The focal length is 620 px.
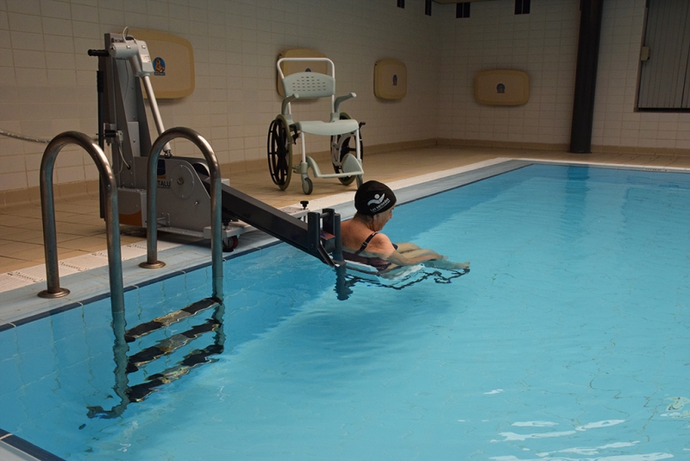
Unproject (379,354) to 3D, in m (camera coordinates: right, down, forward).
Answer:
(0.13, 0.45, 2.27)

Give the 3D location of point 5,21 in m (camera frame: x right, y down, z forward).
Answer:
(-2.50, -1.54, 4.55)

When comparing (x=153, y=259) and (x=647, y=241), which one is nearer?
(x=153, y=259)

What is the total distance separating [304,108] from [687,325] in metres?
5.91

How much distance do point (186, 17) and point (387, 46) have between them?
167 inches

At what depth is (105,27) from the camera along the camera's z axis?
530 centimetres

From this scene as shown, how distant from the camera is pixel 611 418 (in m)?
1.81

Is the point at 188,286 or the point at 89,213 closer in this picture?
the point at 188,286

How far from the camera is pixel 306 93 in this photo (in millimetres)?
5883

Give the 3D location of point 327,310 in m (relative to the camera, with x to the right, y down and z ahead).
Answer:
(-0.08, 0.35, 2.70)

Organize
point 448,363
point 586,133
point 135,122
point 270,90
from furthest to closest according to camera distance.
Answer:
point 586,133 > point 270,90 > point 135,122 > point 448,363

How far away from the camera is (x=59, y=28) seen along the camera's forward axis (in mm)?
4945

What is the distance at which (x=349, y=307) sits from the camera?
273 cm

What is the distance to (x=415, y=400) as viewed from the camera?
76.1 inches

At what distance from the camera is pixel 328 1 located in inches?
317

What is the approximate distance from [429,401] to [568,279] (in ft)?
5.12

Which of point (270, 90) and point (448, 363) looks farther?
point (270, 90)

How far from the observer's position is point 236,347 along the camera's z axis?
2295mm

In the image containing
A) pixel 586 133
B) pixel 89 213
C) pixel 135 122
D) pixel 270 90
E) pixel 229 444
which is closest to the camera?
pixel 229 444

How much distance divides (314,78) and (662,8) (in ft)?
21.6

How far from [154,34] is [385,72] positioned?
4.51 m

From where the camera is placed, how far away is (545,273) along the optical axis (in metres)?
3.28

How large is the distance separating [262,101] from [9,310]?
514 cm
